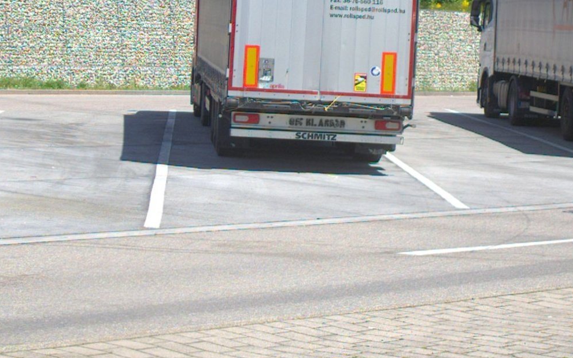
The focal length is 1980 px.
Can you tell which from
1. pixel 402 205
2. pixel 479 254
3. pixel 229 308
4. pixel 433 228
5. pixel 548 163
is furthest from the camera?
pixel 548 163

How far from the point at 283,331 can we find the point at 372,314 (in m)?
1.05

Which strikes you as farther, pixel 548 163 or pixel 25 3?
pixel 25 3

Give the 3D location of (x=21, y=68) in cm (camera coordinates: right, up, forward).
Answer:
(-687, 285, 5112)

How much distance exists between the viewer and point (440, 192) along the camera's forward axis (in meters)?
24.5

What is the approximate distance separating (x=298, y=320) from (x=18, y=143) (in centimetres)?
1863

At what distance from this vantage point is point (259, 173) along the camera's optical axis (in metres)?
26.1

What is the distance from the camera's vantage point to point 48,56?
171ft

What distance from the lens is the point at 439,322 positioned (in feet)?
35.9

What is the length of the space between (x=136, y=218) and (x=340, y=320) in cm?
919

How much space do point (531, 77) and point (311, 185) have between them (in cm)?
1949

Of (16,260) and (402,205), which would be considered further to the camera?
(402,205)

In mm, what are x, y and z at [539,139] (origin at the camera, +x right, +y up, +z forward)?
(4699, 730, 37113)

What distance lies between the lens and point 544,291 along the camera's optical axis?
13.3 metres

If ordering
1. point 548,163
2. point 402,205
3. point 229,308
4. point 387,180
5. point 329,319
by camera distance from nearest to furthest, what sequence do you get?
point 329,319 → point 229,308 → point 402,205 → point 387,180 → point 548,163

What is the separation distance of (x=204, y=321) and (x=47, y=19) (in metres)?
41.1

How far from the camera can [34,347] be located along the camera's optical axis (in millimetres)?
10469

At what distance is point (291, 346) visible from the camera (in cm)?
997

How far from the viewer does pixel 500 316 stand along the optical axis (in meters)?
11.4

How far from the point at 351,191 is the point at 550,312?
12483mm

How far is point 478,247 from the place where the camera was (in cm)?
1736

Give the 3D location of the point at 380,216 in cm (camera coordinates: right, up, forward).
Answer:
(100, -40, 2126)

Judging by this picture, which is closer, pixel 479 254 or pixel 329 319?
pixel 329 319
